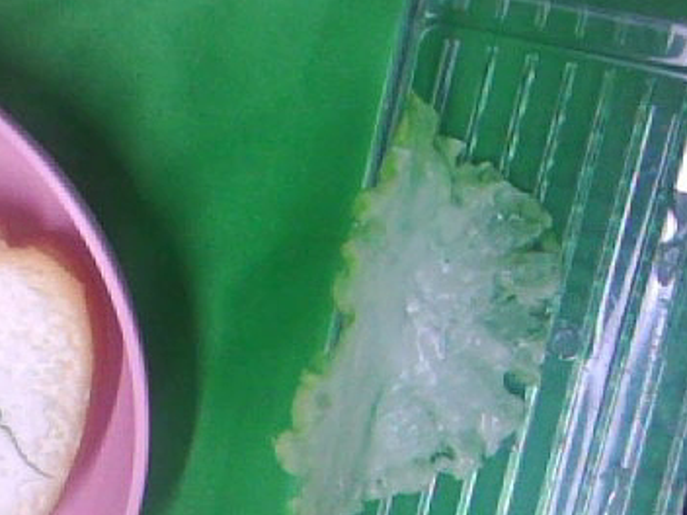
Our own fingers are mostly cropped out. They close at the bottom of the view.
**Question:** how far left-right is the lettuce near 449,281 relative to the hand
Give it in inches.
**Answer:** 1.6 inches right.

